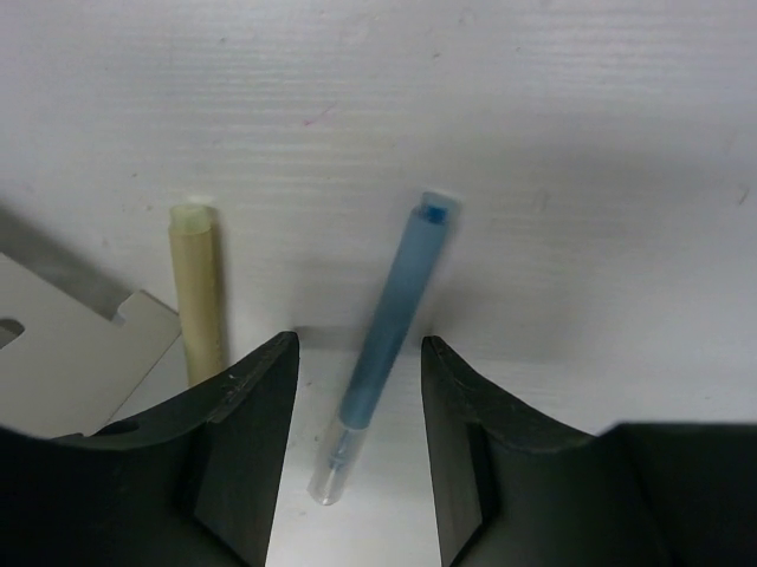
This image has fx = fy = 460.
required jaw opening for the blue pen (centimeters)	1
